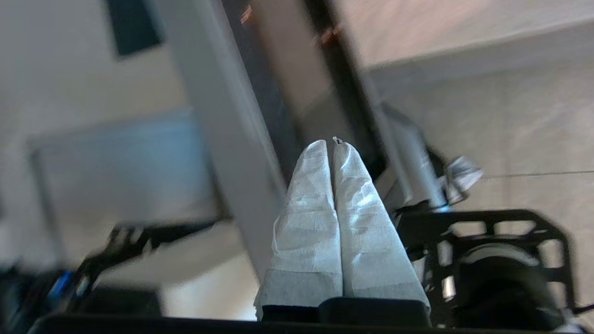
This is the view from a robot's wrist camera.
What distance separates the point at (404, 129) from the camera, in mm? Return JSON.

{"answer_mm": 870}

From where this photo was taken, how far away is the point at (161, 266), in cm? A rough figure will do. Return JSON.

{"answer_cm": 32}

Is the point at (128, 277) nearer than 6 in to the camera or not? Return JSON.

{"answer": false}

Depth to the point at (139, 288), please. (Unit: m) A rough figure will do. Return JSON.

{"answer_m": 0.28}

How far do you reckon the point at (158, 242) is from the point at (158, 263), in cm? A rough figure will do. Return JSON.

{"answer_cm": 23}

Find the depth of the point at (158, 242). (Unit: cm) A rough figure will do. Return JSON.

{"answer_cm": 54}

